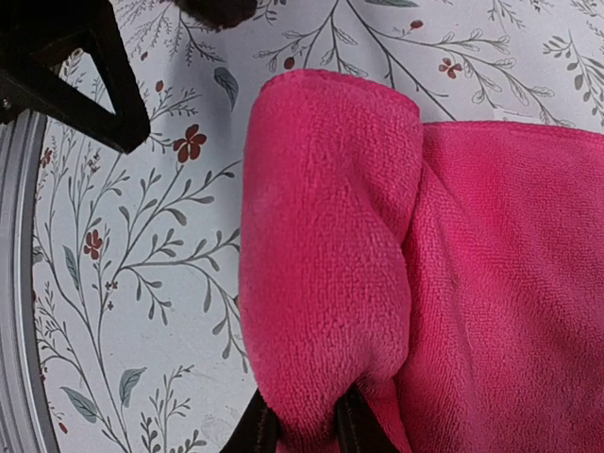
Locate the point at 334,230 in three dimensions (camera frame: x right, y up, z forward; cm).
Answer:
(0.7, -0.2, 7.6)

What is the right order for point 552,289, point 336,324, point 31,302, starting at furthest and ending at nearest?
point 31,302 → point 552,289 → point 336,324

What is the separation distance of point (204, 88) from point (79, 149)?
0.094 meters

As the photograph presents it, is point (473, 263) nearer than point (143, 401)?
Yes

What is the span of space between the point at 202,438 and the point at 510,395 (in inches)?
5.08

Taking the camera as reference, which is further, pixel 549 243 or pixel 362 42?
pixel 362 42

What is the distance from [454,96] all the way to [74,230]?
213mm

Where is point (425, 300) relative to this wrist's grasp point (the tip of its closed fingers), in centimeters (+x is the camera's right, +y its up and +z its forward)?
(3.9, 2.7, 0.6)

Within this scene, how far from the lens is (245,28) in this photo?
159mm

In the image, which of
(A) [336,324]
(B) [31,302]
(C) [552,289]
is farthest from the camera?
(B) [31,302]

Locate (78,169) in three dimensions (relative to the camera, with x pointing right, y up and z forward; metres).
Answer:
(-0.138, 0.034, 0.163)

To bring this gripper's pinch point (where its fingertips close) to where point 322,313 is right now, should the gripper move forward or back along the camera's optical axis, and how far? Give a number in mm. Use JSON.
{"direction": "back", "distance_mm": 21}

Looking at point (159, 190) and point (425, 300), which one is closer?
point (425, 300)

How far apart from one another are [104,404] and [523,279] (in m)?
0.204

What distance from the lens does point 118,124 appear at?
10.1 cm

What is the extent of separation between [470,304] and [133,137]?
0.136 meters

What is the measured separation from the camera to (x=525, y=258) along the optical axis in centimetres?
9.9

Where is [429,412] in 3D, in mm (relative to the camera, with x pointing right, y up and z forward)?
(43, -64, 90)

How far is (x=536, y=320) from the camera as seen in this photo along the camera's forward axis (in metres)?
0.094

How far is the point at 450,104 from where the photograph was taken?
128 mm

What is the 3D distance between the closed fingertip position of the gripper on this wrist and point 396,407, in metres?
0.032

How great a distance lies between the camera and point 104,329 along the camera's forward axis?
0.138m

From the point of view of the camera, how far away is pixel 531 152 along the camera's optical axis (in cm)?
10.7

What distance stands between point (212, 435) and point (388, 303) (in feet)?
0.342

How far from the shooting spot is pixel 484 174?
0.109 meters

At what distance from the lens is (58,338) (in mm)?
143

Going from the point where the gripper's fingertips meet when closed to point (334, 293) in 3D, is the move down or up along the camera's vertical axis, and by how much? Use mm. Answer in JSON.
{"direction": "up", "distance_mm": 36}
